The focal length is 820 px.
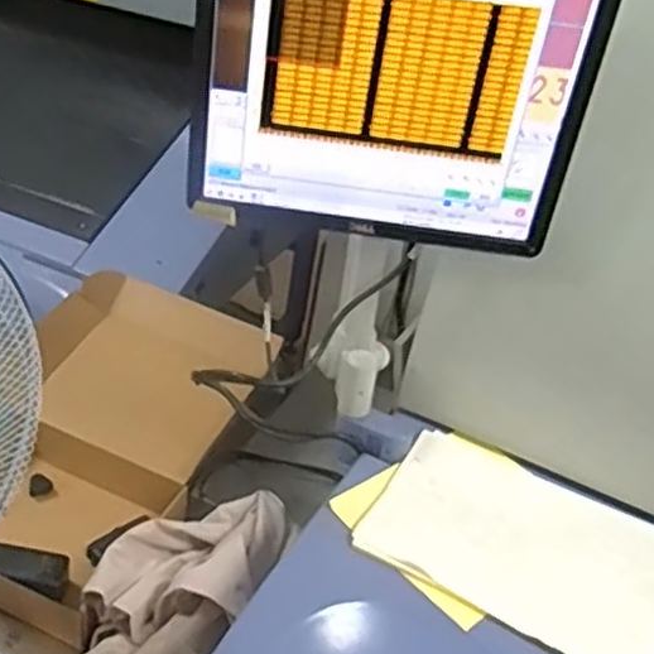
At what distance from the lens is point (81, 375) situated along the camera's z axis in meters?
1.371

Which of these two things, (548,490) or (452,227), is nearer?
(452,227)

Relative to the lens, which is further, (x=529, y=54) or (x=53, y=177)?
(x=53, y=177)

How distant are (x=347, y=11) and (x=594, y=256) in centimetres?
39.6

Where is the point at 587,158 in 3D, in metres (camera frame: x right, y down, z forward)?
(0.291, -0.190, 0.961)

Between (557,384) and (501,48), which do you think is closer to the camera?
(501,48)

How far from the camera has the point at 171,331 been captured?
1.414 metres

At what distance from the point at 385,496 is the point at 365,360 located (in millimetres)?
163

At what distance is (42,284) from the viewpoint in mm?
1473

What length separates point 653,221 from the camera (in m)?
0.921

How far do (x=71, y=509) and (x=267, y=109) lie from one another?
70.6 centimetres

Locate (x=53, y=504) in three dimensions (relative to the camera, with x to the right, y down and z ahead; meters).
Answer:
(-0.416, 0.270, 1.209)

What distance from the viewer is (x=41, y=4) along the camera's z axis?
188.7 cm

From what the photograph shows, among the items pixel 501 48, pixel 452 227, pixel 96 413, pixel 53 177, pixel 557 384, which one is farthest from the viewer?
pixel 53 177

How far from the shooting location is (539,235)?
0.861 m

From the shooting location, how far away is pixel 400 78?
2.585ft

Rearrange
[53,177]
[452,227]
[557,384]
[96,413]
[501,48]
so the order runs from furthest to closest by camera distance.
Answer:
1. [53,177]
2. [96,413]
3. [557,384]
4. [452,227]
5. [501,48]

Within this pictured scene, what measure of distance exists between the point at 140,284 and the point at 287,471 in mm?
467

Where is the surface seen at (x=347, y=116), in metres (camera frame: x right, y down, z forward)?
(0.019, -0.204, 0.807)

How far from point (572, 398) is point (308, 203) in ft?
1.303

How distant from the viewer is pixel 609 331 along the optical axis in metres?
0.960

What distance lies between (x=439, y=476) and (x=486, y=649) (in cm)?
21.6

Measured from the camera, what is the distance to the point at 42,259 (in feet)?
4.935
